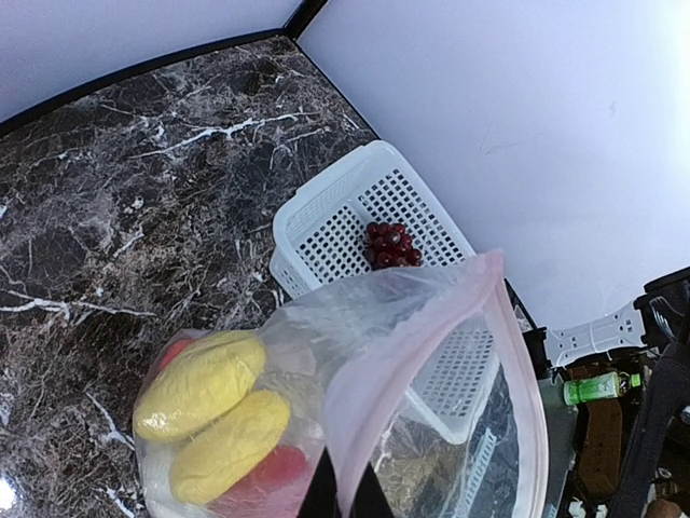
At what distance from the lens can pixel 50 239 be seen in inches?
11.66

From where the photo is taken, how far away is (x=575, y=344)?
460 mm

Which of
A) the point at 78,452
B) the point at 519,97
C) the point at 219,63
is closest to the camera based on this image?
the point at 78,452

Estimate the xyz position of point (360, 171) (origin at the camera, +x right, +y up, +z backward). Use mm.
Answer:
(34, 123, -497)

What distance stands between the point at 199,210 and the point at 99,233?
123 millimetres

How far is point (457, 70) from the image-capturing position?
585 mm

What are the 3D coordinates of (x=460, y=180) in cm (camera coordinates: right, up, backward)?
(25.3, 16.2, -70.9)

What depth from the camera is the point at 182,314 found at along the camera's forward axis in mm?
361

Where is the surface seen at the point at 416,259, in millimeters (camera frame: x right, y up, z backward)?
(119, 2, -535)

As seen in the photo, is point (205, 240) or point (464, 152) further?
point (464, 152)

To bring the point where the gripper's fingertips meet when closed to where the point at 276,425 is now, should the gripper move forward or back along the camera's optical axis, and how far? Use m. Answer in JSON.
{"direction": "forward", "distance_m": 0.133}

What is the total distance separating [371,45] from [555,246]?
546mm

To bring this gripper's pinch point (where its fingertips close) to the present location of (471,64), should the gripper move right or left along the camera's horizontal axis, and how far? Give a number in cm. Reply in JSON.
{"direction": "right", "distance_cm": 23.9}

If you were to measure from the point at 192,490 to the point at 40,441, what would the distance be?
179mm

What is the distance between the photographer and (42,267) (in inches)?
11.20

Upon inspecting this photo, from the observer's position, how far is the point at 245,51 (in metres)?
0.55

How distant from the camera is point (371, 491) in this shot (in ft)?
0.23

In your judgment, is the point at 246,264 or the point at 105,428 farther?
the point at 246,264

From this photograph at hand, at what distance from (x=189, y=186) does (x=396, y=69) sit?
464mm

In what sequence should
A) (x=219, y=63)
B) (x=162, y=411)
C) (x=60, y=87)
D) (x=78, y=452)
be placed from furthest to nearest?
(x=219, y=63) → (x=60, y=87) → (x=78, y=452) → (x=162, y=411)

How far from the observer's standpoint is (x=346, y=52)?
0.67 metres

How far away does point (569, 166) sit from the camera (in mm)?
569

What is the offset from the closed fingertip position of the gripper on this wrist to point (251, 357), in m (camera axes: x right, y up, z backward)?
(-0.059, -0.011, -0.148)

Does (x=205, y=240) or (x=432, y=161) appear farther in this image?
(x=432, y=161)

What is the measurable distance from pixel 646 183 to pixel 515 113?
281mm

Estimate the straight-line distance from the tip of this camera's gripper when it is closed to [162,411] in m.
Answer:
0.18

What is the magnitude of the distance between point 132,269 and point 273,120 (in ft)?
1.03
